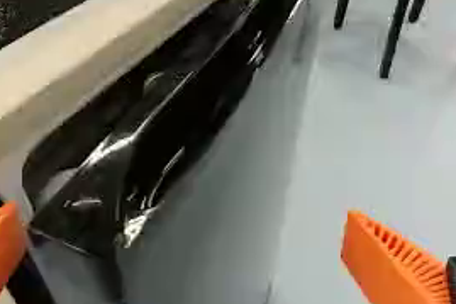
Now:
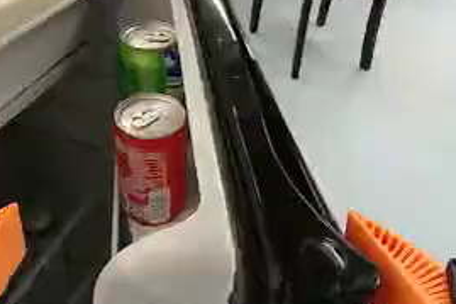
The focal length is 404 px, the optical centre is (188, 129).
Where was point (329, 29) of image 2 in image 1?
[424, 25]
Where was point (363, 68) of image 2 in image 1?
out of view
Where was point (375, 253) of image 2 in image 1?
on the gripper
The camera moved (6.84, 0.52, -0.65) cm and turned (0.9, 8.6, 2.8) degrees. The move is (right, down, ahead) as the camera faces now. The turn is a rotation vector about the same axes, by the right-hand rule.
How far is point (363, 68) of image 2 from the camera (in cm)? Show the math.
Match in image 1: out of view, so can't triangulate
Estimated depth ≈ 180.2 cm
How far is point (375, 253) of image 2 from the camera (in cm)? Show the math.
Match in image 1: it moves with the camera, so can't triangulate
Estimated depth ≈ 15.4 cm
